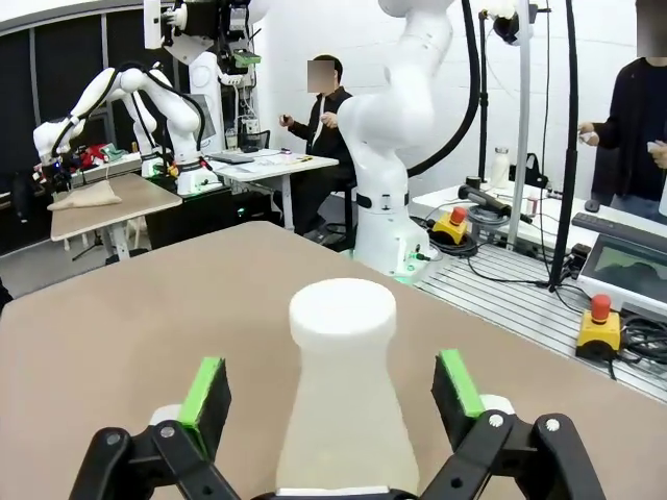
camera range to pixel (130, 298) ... 0.5 m
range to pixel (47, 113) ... 3.2 m
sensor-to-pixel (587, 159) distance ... 2.0 m
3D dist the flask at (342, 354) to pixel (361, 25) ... 3.5 m
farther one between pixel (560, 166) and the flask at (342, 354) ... pixel (560, 166)
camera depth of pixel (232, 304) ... 0.5 m
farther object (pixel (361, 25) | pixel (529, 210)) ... pixel (361, 25)
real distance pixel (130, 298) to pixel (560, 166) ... 2.5 m
